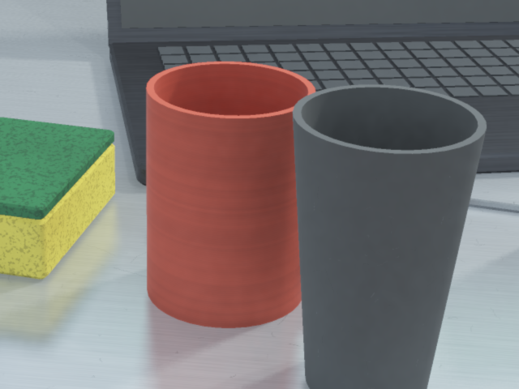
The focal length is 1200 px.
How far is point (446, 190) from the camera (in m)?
0.407
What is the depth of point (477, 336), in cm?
50.3
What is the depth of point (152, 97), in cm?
48.0
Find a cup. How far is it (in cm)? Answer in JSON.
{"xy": [379, 228], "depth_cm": 40.8}
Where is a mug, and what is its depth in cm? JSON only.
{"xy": [223, 193], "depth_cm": 47.6}
